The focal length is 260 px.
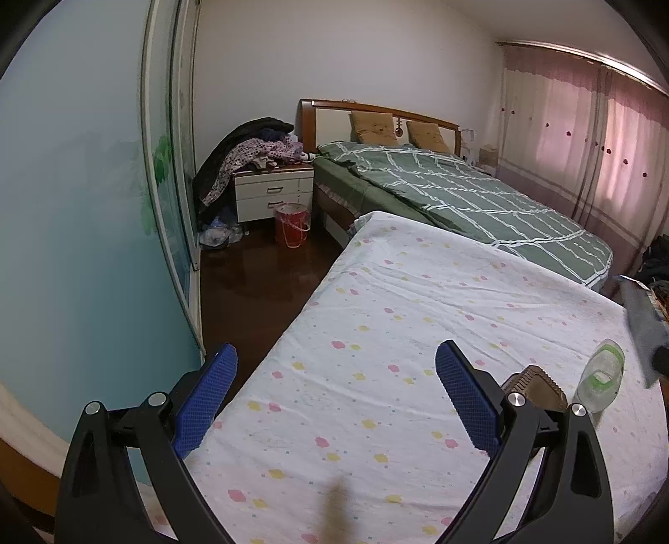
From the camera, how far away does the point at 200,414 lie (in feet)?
0.23

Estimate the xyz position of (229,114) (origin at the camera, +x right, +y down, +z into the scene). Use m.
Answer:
(-0.829, -1.257, 1.662)

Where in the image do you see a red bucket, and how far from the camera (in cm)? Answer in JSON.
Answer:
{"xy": [292, 223], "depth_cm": 172.7}

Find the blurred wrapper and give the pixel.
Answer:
(642, 330)

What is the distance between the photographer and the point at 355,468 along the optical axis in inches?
5.00

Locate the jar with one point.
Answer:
[600,379]

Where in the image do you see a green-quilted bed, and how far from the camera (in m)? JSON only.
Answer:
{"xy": [461, 196], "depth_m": 1.355}

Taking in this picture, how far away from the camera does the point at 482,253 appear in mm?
326

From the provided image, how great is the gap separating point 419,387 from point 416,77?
9.493 ft

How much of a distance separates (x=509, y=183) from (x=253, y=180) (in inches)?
117.08

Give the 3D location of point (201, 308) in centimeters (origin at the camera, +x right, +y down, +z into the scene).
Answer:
(-72.2, 19.4, 126.7)

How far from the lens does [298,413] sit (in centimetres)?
15.7

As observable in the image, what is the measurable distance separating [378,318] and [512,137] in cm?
354.0

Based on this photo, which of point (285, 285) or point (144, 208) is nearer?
point (144, 208)

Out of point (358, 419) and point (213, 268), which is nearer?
point (358, 419)

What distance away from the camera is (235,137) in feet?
5.16

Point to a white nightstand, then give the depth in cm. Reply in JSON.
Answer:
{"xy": [272, 193], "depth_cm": 175.9}

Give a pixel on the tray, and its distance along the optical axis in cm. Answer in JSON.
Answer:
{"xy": [535, 387], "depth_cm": 14.2}

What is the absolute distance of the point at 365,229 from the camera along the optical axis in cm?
36.7

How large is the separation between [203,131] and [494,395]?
7.372ft

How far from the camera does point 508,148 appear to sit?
247.2cm

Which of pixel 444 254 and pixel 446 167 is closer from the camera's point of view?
pixel 444 254

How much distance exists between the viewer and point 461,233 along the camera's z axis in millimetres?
887
